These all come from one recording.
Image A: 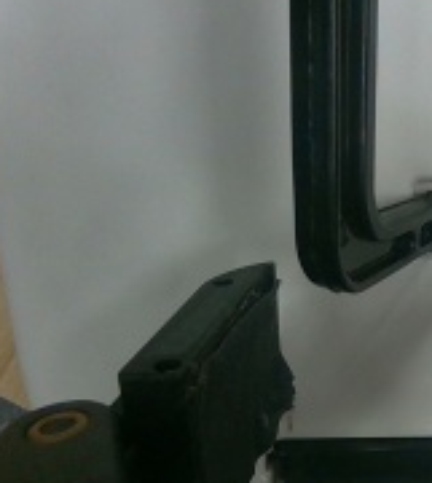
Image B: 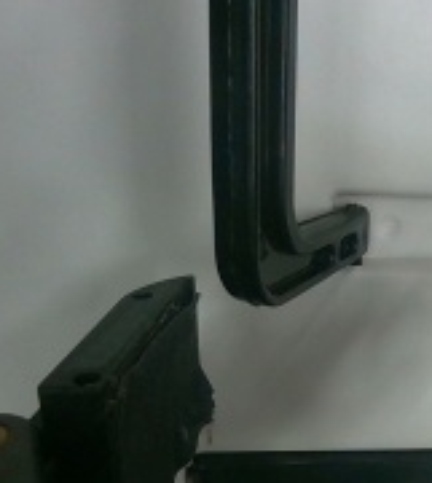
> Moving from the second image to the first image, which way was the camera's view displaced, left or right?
left
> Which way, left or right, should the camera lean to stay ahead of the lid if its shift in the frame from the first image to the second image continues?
left
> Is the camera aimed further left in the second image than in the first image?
no
